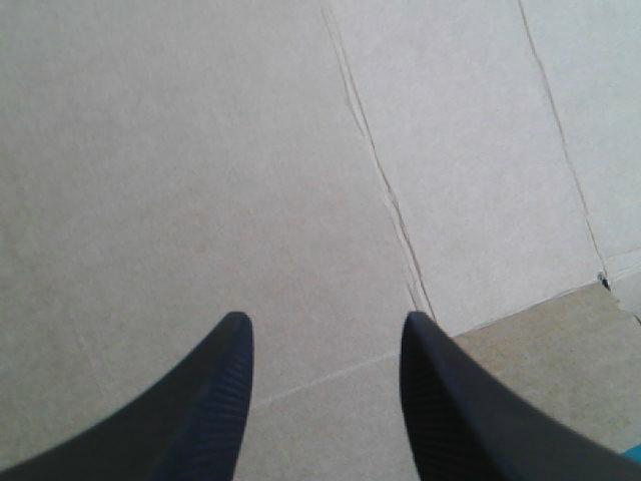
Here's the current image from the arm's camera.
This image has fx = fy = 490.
Camera-to-point at 374,422 range? (Unit: m) Answer in JSON.
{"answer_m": 0.281}
Depth of the point at 125,96 from the viewer? (Unit: m) Answer in JSON.
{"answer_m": 0.265}
What's the distance from my viewpoint to the point at 155,185? (Unit: m) Answer in JSON.
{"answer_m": 0.269}
Find out if the point at 308,16 is farther than 0.1 m from the camera
Answer in JSON.
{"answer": true}
How far off is the point at 227,184 from the point at 125,96? (Unit: m) Answer in JSON.
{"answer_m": 0.071}
